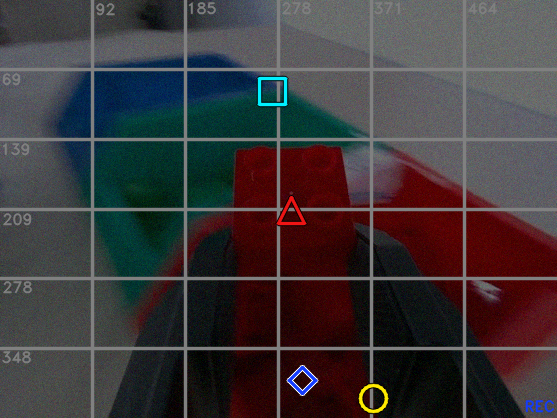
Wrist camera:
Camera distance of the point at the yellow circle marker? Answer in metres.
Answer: About 0.072 m.
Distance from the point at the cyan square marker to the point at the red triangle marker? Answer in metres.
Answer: About 0.223 m.
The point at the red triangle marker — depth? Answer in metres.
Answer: About 0.089 m.
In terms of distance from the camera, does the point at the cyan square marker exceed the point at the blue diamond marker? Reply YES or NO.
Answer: YES.
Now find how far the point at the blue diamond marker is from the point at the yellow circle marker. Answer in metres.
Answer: About 0.080 m.
